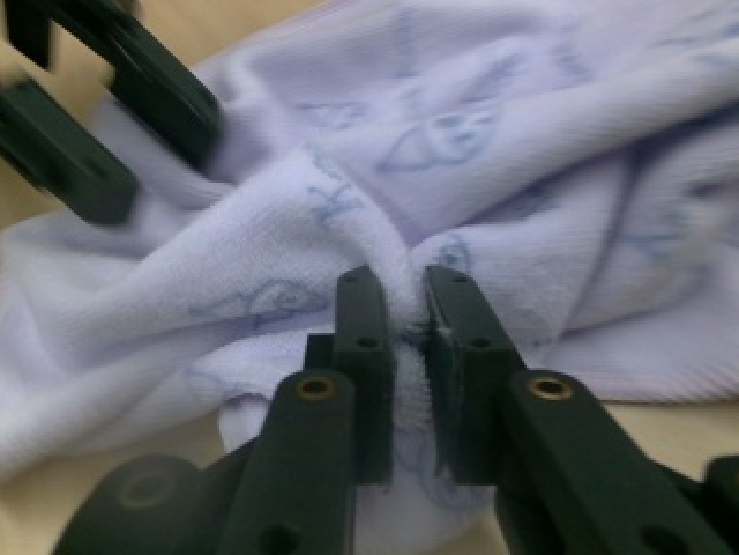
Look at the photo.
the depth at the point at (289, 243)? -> 4.1 in
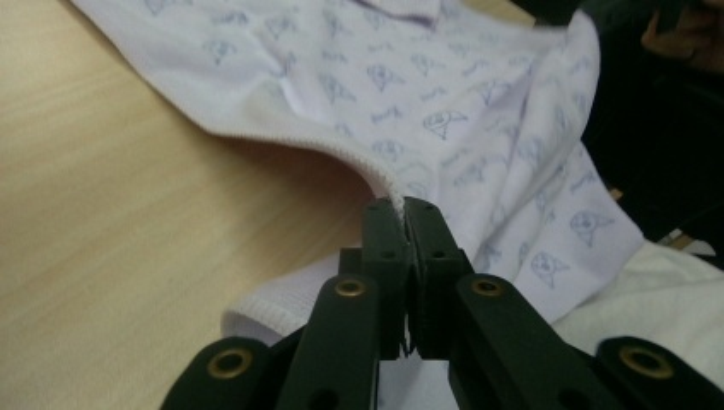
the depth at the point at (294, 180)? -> 7.5 in
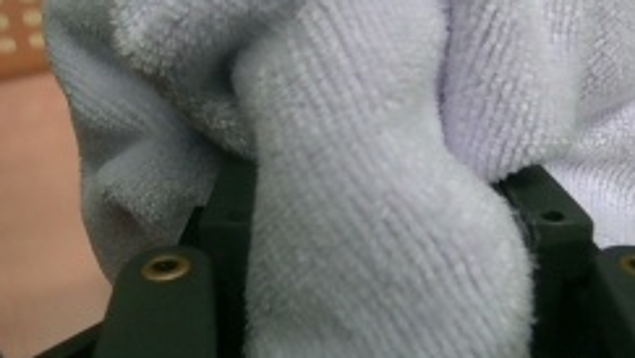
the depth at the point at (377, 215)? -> 2.5 in
